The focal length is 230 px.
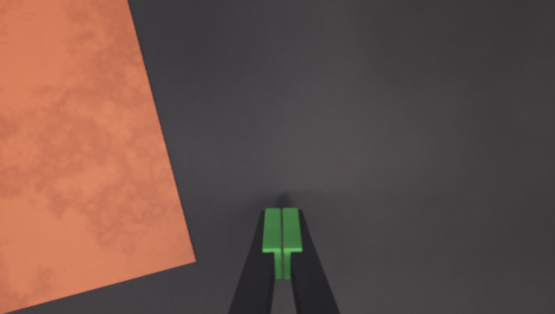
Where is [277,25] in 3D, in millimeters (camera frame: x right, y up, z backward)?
(0, 70, -121)

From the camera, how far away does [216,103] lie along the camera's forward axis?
119 mm

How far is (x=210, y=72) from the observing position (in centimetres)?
11.9

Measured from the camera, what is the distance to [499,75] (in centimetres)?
12.9

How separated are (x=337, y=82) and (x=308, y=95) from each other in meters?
0.017

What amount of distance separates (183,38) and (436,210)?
0.543 feet

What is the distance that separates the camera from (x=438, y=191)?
0.419ft

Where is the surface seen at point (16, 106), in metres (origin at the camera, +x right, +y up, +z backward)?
(-0.129, 0.025, -0.113)

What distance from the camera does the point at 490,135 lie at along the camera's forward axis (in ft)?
0.423

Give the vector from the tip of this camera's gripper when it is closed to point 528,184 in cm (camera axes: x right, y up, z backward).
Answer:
(14.2, 1.6, -1.9)

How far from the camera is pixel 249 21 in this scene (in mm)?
120

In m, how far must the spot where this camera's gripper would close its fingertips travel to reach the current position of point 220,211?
0.033

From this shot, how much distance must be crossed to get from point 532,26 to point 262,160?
0.171m

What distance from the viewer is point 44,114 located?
0.373ft

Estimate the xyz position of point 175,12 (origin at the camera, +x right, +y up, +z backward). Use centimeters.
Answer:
(-5.2, 7.5, -11.8)

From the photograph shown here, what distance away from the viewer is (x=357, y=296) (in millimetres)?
126

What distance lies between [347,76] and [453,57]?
6.1cm

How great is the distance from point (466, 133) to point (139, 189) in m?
0.180

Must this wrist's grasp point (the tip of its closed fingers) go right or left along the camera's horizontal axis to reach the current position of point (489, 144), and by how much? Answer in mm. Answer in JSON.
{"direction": "right", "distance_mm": 118}

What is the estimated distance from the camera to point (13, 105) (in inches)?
4.44

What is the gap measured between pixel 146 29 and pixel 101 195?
8.8 cm
